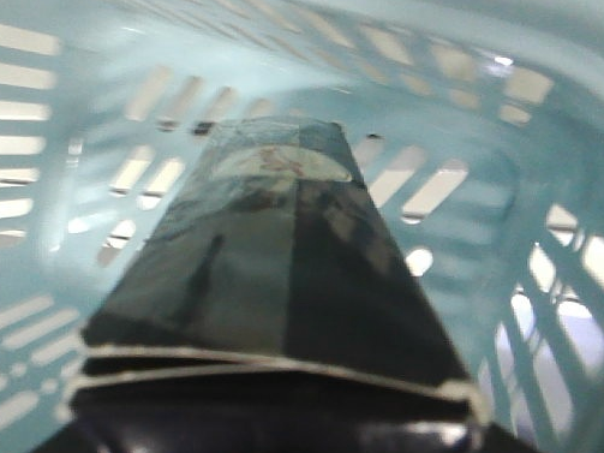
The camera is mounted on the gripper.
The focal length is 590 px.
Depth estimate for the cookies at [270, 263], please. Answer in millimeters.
88 millimeters
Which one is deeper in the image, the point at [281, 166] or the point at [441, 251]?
the point at [441, 251]
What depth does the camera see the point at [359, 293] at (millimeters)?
83 millimeters
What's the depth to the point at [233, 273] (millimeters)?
86 millimeters
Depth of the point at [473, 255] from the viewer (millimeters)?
260 millimeters
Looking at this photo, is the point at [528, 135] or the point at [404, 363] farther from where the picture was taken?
the point at [528, 135]
